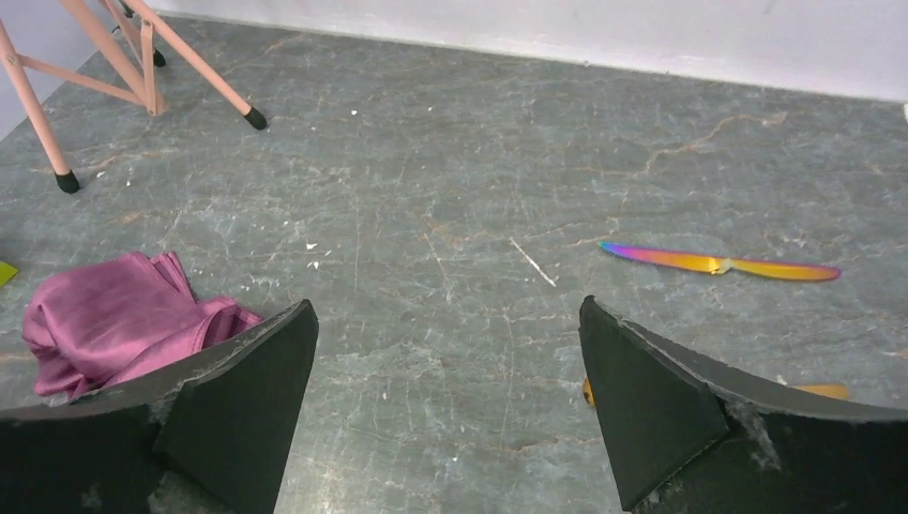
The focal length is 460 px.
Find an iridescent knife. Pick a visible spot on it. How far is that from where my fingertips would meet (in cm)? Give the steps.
Where the fingertips would meet: at (446, 310), depth: about 15.0 cm
Iridescent knife: at (701, 262), depth: about 44.1 cm
Ahead = object depth - fingertip depth = 44.1 - 15.0 = 29.1 cm
Right of the fingertips: about 24.1 cm
Down from the fingertips: about -1.3 cm
Total distance = sqrt(ahead^2 + right^2 + down^2) = sqrt(29.1^2 + 24.1^2 + (-1.3)^2) = 37.8 cm
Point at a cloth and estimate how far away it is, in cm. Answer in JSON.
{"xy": [118, 321], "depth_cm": 40.5}
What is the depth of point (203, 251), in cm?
49.8
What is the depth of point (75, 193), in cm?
55.9
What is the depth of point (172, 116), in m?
0.618
